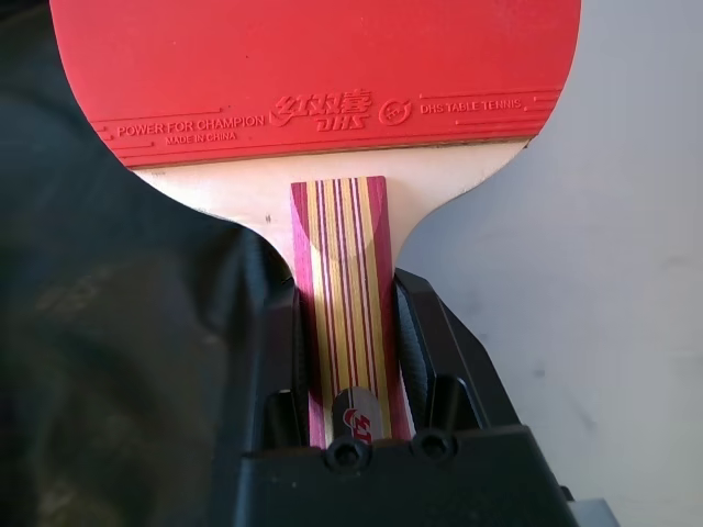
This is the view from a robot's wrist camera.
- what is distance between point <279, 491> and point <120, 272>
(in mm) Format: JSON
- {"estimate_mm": 183}
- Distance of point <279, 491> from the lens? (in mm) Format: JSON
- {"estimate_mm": 62}
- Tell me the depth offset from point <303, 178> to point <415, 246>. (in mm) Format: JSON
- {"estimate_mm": 73}
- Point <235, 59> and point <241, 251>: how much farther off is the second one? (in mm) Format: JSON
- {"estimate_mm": 96}
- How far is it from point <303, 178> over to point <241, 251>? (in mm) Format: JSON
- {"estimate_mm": 100}
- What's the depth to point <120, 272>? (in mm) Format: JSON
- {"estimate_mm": 212}
